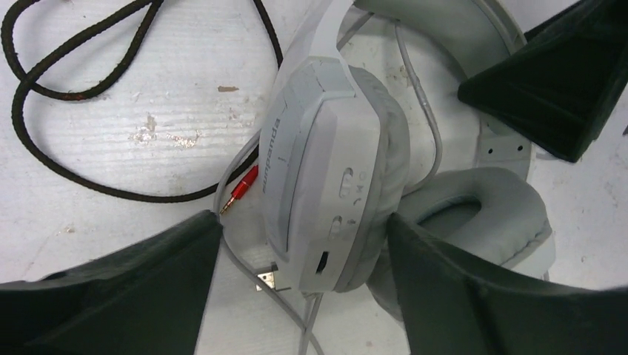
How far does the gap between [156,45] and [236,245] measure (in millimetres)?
133

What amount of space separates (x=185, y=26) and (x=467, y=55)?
0.193m

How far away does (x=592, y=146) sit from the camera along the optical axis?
0.959ft

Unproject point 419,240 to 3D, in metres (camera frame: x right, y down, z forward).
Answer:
(0.035, 0.019, 0.104)

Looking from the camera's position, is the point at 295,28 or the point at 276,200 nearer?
the point at 276,200

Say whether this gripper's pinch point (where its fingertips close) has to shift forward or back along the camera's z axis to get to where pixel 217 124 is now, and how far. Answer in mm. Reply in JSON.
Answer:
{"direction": "forward", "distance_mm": 53}

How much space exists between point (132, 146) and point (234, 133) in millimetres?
60

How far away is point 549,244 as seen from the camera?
6.05 inches

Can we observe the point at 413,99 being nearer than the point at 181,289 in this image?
No

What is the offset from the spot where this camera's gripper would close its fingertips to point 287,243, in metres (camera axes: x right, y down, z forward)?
(-0.006, 0.010, -0.009)

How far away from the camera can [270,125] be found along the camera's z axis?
14.3 centimetres

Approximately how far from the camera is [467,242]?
149 mm

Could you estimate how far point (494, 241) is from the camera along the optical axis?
148 mm

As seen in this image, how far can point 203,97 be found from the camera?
0.654 ft

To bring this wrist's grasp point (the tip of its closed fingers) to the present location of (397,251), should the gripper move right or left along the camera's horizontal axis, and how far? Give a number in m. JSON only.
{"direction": "right", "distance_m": 0.039}

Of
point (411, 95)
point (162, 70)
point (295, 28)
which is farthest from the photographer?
point (411, 95)

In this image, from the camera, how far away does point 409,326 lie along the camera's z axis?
0.373ft

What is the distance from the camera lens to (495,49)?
0.719 feet

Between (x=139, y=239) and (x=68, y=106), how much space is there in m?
0.087

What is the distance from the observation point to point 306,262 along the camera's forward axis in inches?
5.39

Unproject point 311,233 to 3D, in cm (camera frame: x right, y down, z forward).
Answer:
(0.0, 2.1, 13.1)

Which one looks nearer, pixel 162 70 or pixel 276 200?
pixel 276 200

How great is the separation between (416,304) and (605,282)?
32.9 centimetres

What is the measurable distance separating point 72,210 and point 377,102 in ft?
0.594

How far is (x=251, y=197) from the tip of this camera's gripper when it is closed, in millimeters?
71

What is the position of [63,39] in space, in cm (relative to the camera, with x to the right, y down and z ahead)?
(-13.9, -7.9, 17.7)

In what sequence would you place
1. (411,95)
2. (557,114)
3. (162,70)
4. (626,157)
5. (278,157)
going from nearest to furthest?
(278,157)
(557,114)
(162,70)
(411,95)
(626,157)
